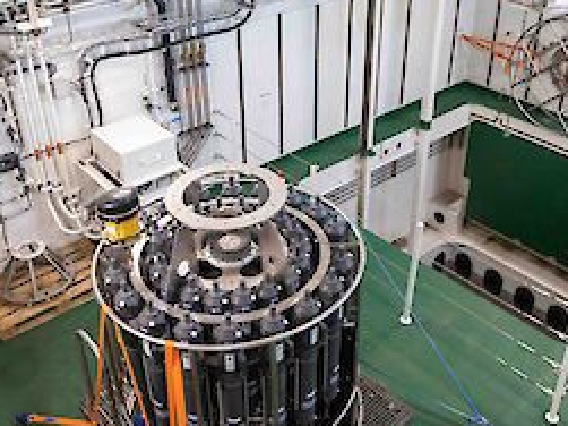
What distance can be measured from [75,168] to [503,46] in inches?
288

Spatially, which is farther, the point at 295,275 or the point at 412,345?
the point at 412,345

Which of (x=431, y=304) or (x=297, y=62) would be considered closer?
(x=431, y=304)

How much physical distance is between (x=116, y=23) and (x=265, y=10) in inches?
82.0

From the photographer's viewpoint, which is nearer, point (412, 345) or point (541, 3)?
point (412, 345)

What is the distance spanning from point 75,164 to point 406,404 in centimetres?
430

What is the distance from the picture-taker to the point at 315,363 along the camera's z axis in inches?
179

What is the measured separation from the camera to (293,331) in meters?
4.10

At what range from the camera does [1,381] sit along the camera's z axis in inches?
254

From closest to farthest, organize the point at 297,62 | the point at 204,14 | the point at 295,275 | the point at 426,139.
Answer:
the point at 295,275 < the point at 426,139 < the point at 204,14 < the point at 297,62

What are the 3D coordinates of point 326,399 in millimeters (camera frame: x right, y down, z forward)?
(338, 1370, 4949)

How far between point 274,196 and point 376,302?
2996 millimetres

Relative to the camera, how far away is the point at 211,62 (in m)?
8.14

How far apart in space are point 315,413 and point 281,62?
5253 mm

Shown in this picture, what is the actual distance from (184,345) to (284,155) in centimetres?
588

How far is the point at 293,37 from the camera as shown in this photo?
28.8 feet

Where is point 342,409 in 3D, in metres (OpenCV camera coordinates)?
(0.47, 1.50, 5.16)

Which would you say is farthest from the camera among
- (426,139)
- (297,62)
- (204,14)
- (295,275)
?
(297,62)

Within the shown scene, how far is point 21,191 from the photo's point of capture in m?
7.23

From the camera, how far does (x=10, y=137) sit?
6835mm

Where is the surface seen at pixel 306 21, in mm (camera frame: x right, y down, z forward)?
(330, -2646, 8811)

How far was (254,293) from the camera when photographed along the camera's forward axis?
4290 mm

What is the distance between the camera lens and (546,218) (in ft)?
33.5
